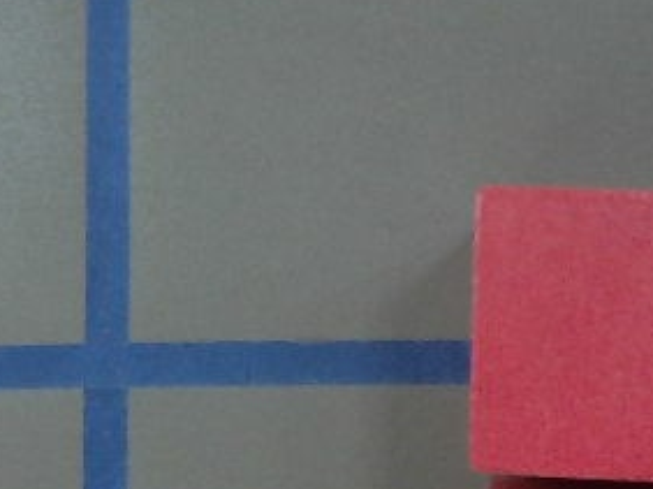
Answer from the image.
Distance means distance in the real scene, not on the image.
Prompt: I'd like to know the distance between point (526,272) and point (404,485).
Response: Just about 67 mm.

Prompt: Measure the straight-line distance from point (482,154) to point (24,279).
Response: Straight line: 105 mm.

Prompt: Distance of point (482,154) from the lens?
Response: I'd say 236 mm.

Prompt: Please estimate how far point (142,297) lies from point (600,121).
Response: My estimate is 109 mm.

